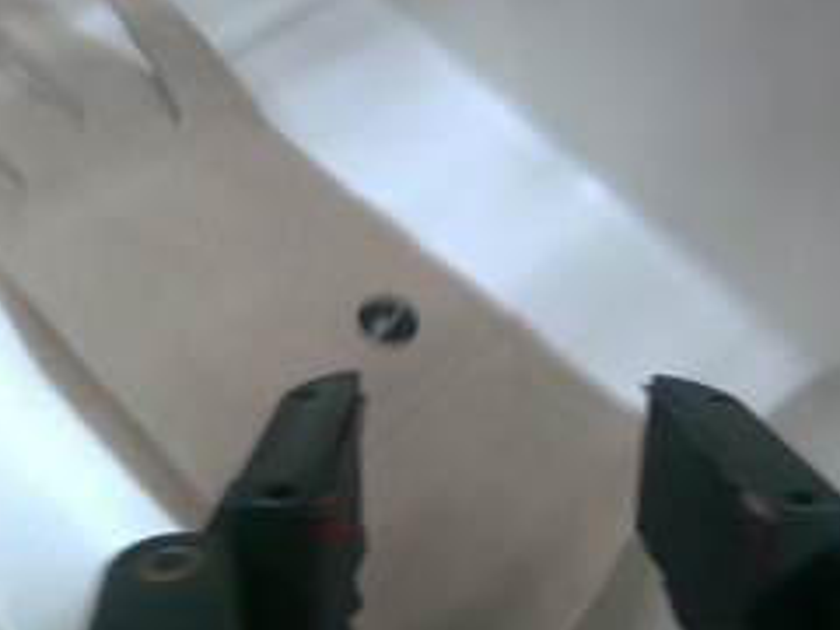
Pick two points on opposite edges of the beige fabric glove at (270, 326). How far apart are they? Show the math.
Actual size ≈ 8.1 cm
Endpoints: (151, 449), (376, 218)
Size in the image = √((376 − 151)² + (449 − 218)²) = 322 px
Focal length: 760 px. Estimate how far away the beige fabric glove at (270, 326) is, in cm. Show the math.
Depth = focal length × actual size ÷ size in the image = 760 × 8.1 ÷ 322 = 19.1 cm
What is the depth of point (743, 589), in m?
0.07
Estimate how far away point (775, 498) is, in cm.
7.4
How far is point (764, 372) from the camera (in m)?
0.20
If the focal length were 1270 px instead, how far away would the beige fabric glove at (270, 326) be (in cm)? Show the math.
Depth = focal length × actual size ÷ size in the image = 1270 × 8.1 ÷ 322 = 31.9 cm
